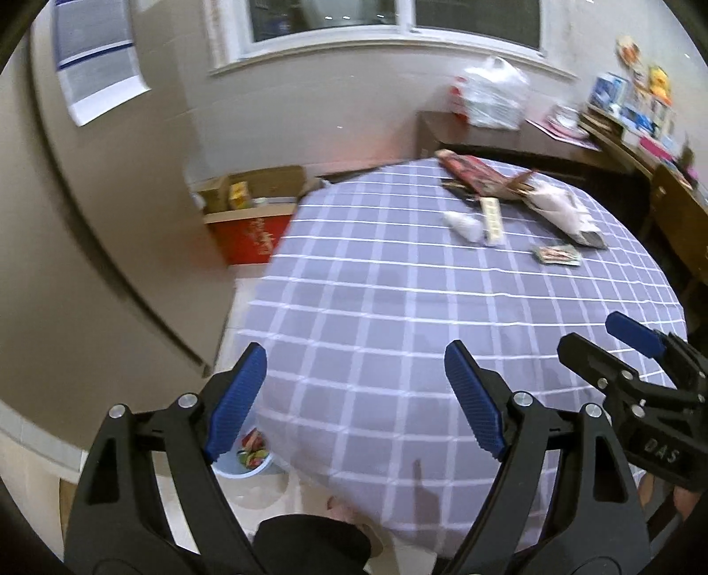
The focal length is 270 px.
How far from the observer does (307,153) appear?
1129mm

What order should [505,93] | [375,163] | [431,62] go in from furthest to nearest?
[375,163], [431,62], [505,93]

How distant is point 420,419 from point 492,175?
366 mm

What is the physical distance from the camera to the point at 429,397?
0.181m

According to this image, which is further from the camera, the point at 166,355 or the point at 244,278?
the point at 244,278

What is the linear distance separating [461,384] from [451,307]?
14.9cm

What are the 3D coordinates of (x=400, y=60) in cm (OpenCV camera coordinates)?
(17.2, -82.1, 81.0)

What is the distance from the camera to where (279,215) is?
106.8 cm

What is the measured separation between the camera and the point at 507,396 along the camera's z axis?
2.85 inches

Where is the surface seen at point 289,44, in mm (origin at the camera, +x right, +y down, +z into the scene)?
(-283, -966, 826)

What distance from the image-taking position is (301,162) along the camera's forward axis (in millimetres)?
1162

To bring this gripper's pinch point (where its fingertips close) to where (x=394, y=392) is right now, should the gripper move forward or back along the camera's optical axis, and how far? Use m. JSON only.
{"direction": "forward", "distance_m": 0.057}

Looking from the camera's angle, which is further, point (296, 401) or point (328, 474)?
point (296, 401)

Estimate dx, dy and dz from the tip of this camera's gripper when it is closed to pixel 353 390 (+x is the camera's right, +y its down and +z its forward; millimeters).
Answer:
(-2, 53, 60)

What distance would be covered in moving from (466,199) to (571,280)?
0.180m

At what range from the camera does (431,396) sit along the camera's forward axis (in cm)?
18.2

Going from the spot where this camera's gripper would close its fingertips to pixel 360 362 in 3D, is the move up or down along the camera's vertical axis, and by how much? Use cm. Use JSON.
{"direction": "down", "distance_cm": 3.5}

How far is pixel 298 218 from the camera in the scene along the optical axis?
0.345 meters

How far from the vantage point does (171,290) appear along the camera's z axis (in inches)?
28.41

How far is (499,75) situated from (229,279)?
4.478ft

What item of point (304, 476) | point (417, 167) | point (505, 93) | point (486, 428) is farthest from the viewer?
point (505, 93)

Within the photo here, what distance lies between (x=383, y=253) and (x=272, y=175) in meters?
1.086

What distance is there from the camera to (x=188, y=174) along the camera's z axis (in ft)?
3.835

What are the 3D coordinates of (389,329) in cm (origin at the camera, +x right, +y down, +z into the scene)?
(2.8, 4.7, 22.5)

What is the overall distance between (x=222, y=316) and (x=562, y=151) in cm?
148.7

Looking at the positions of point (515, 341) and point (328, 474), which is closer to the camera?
point (328, 474)

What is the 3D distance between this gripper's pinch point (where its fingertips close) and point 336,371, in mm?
85
